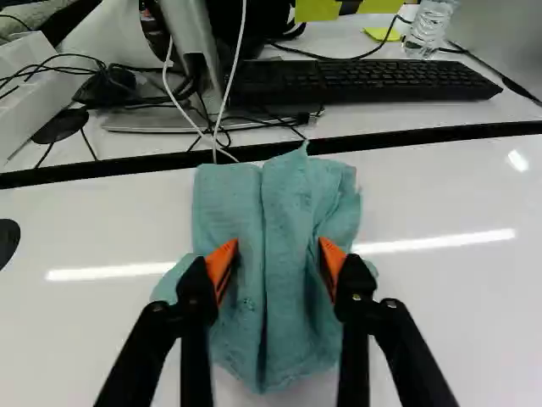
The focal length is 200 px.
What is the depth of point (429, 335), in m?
0.162
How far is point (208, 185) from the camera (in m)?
0.202
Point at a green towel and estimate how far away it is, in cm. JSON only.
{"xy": [275, 334], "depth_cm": 13.4}
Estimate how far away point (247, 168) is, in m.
0.196
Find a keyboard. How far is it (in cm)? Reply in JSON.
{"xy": [264, 82], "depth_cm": 30.4}
